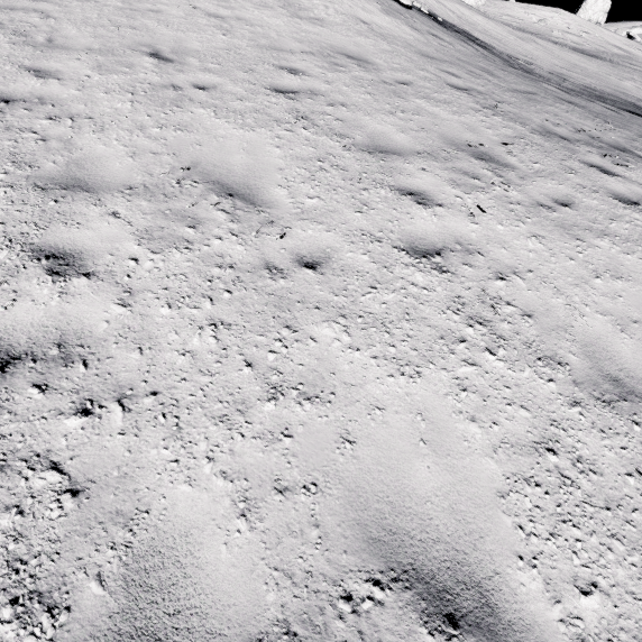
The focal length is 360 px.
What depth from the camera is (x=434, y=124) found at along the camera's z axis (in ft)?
20.8

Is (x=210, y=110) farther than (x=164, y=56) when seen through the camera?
No

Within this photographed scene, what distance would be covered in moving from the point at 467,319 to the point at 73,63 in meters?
7.04

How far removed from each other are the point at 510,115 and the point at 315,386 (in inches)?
297

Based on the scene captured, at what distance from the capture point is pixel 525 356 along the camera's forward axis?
345 centimetres

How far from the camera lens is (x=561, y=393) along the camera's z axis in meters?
3.27

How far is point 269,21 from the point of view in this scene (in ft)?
28.1

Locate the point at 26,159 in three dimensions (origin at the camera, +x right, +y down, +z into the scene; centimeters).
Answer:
(-331, -181, 387)

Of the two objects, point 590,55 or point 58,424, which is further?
point 590,55

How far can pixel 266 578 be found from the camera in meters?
2.09

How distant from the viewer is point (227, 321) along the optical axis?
3.09 meters

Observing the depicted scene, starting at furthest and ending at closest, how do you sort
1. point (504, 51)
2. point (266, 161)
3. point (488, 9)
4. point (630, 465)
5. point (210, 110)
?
1. point (488, 9)
2. point (504, 51)
3. point (210, 110)
4. point (266, 161)
5. point (630, 465)

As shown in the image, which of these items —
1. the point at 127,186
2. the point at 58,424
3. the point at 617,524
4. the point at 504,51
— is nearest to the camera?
the point at 58,424

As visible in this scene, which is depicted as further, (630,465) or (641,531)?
(630,465)

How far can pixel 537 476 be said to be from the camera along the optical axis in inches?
109

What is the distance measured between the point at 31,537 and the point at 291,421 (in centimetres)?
164

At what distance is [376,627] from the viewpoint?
6.76ft

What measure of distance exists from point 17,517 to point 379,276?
3335mm

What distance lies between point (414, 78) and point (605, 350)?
682cm

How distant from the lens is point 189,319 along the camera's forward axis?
303 centimetres

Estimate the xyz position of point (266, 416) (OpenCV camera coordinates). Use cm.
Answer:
(-41, 71, 265)

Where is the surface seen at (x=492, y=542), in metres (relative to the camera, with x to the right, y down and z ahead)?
(1.13, 1.47, 2.45)

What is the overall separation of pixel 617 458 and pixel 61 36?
980 centimetres
